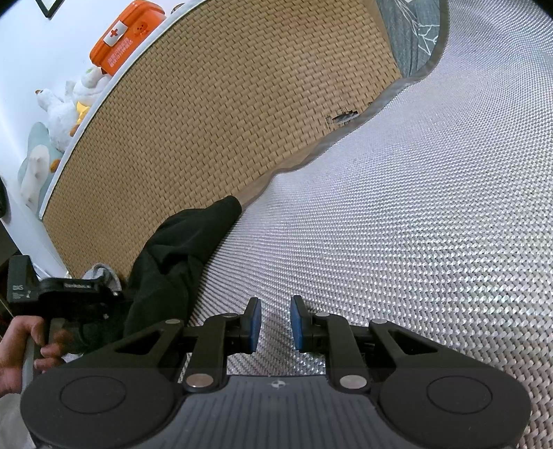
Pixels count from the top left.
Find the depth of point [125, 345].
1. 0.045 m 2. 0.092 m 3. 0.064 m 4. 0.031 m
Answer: 3
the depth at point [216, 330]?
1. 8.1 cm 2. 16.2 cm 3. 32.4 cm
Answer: 1
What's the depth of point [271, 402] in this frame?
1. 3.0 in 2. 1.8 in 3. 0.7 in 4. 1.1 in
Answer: 2
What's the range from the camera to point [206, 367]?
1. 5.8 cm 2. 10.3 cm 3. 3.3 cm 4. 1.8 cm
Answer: 1
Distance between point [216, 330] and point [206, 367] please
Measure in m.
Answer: 0.023 m.
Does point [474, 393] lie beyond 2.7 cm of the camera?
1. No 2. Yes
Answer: 2
